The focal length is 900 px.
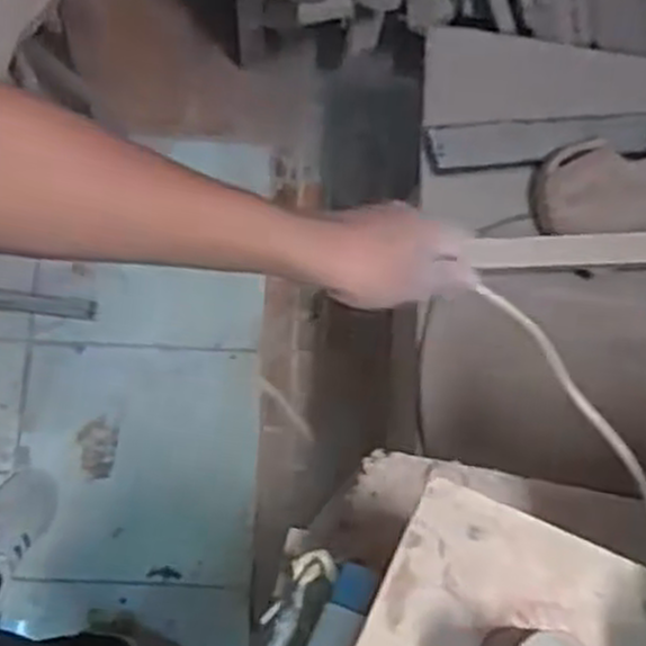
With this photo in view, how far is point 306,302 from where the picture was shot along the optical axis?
1.519m

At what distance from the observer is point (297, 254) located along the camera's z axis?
1.741 ft

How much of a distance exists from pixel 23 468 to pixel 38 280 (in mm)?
324

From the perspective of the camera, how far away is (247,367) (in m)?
1.502

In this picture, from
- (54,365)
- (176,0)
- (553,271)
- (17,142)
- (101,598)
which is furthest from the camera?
(176,0)

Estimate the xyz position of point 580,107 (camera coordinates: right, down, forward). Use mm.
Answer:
(352, -291, 1305)

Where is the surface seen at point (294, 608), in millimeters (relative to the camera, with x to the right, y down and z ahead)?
(-22, 221, 676)

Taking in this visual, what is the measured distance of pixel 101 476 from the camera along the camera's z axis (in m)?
1.433

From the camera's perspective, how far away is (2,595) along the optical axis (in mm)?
1323

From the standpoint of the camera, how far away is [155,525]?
141.4cm

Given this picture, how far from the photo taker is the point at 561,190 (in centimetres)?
123.3

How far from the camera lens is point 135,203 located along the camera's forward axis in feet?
1.564

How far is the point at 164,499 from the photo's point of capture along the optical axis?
1.429 m

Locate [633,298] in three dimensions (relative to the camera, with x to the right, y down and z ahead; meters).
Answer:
(0.416, -0.029, 1.245)

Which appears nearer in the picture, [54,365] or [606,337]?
[606,337]

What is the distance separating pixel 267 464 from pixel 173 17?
32.48 inches

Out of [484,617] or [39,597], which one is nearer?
[484,617]

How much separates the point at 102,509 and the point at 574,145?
887 mm

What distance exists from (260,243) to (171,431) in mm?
998

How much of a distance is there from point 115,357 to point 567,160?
77.2cm

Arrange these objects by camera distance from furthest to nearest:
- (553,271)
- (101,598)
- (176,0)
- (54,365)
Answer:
(176,0) > (54,365) > (101,598) > (553,271)

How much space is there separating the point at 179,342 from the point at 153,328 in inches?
2.02
